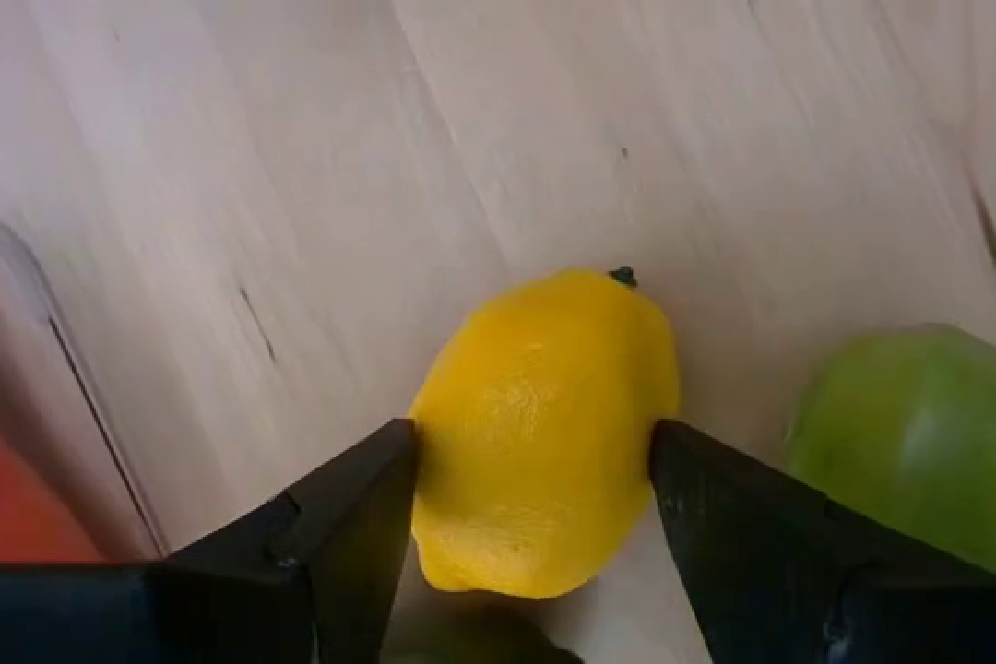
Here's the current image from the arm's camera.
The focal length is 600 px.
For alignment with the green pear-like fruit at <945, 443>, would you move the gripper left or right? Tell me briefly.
Right, that's it.
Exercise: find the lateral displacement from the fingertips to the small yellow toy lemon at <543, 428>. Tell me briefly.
Something like 0.1 cm left.
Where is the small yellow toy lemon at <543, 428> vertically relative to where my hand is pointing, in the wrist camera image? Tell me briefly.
I'd say 0.8 cm up.
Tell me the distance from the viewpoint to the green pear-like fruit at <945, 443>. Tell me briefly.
8.5 cm.
